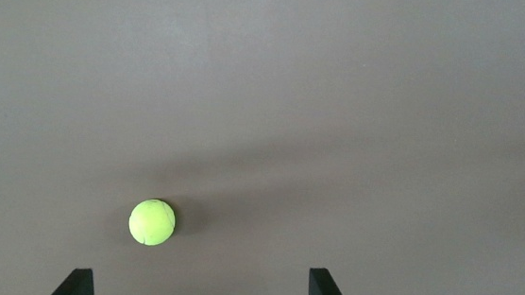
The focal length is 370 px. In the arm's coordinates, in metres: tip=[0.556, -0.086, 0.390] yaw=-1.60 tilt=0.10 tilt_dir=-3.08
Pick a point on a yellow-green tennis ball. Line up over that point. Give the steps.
Yellow-green tennis ball: at (152, 217)
Spot straight below the gripper: (216, 130)
Gap right in the picture ≈ -0.094 m
Gap up in the picture ≈ -0.115 m
Picture right, in the arm's axes = (cos(yaw), sin(yaw)) = (cos(-1.60), sin(-1.60)) = (-0.029, -1.000)
Picture up, in the arm's axes = (-sin(yaw), cos(yaw)) = (1.000, -0.029)
Move = gap right * picture right + gap up * picture up = -0.094 * (-0.029, -1.000) + (-0.115) * (1.000, -0.029) = (-0.112, 0.097) m
New position = tip + move = (0.556, -0.086) + (-0.112, 0.097) = (0.444, 0.011) m
Length of the move = sqrt((-0.112)^2 + 0.097^2) = 0.148 m
Already lined up (within 0.02 m)? 0.148 >= 0.02, so no
